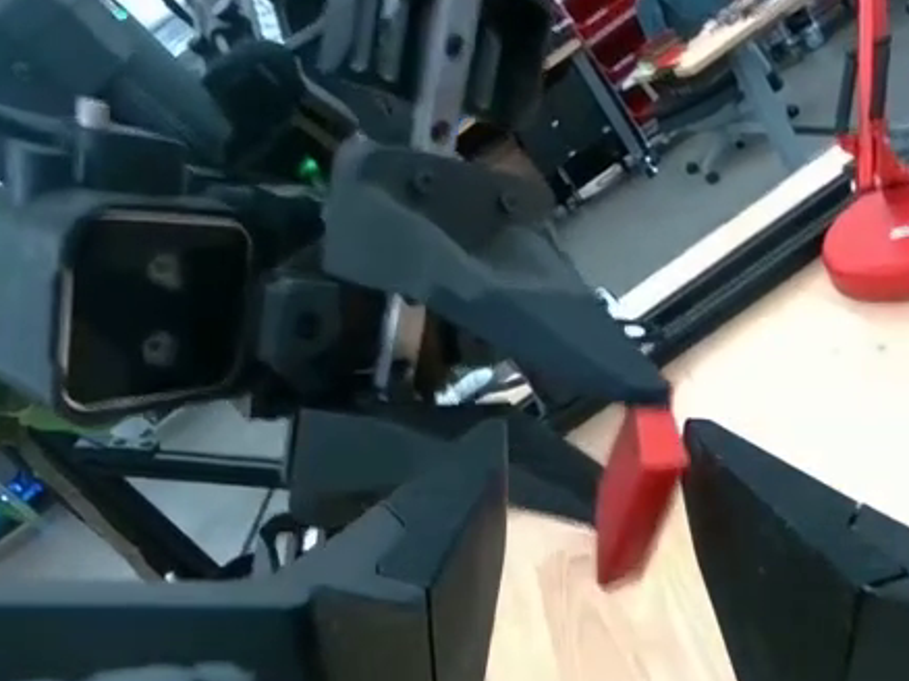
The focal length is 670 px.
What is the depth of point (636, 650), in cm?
34.9
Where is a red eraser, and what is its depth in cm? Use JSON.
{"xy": [646, 461], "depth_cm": 9.5}
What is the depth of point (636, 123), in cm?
387.6
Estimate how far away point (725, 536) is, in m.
0.09
